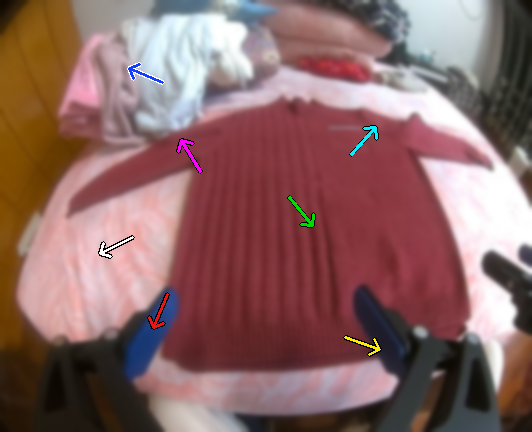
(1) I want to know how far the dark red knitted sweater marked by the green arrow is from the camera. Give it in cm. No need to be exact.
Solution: 32
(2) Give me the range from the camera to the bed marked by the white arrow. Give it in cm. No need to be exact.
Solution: 32
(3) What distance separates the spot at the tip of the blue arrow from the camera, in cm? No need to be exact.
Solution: 41
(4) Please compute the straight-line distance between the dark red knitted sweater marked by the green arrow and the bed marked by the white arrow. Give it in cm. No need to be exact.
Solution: 39
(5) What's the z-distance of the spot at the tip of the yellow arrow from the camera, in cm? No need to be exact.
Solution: 7
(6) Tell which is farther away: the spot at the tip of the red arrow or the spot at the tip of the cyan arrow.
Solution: spot at the tip of the cyan arrow
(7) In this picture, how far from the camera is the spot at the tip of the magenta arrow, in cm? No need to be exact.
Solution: 48
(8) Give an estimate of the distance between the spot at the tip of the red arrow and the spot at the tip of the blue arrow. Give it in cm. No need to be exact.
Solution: 67
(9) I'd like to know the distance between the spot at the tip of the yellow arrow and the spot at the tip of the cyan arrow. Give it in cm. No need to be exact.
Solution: 52
